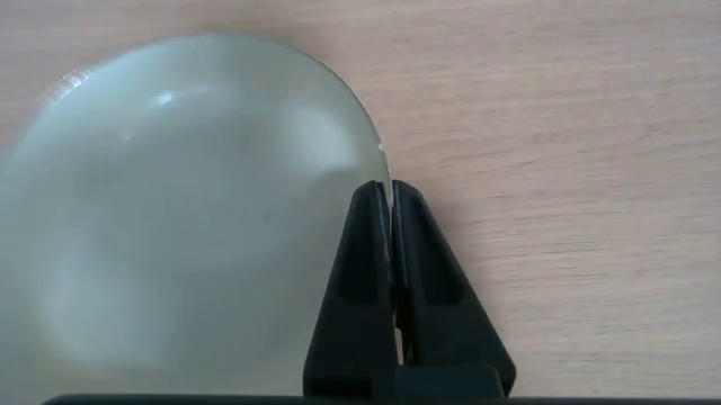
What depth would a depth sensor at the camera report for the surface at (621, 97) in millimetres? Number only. 144
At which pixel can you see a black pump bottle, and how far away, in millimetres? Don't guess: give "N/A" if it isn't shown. N/A
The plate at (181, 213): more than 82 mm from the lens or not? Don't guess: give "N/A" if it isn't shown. Yes
